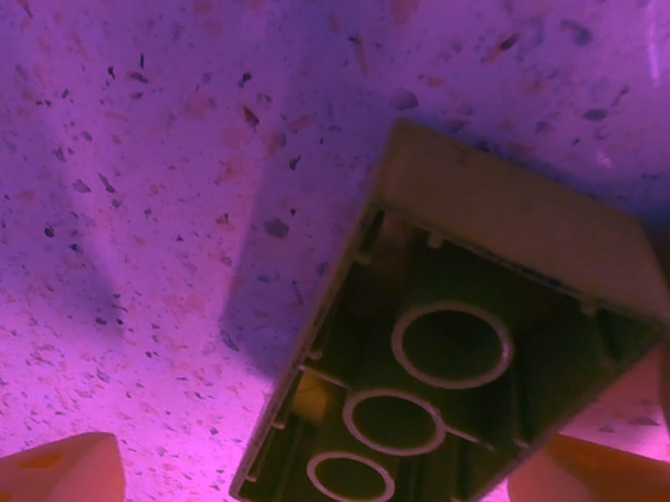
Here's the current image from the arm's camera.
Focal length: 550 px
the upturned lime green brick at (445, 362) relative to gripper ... Right 0.6 inches, then up 1.3 inches, then back 0.6 inches.
